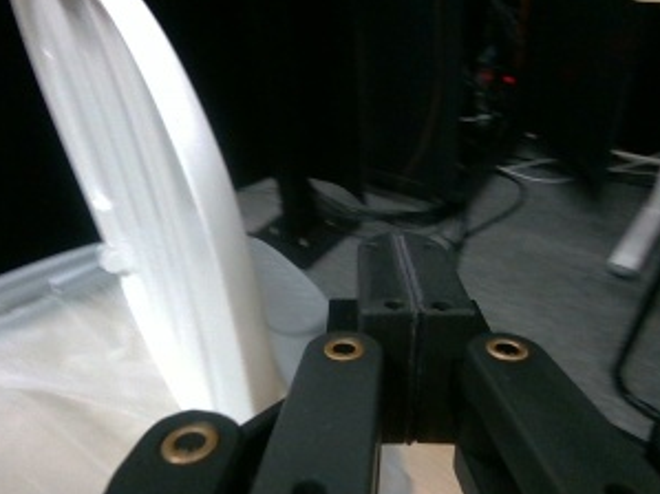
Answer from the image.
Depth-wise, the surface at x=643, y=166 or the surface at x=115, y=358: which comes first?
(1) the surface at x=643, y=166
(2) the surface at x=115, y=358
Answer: (2)
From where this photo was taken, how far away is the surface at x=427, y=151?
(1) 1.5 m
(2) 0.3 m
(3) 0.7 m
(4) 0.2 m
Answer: (1)
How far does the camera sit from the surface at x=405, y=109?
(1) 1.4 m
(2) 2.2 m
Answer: (1)
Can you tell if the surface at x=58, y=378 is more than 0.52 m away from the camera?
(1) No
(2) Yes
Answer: (1)
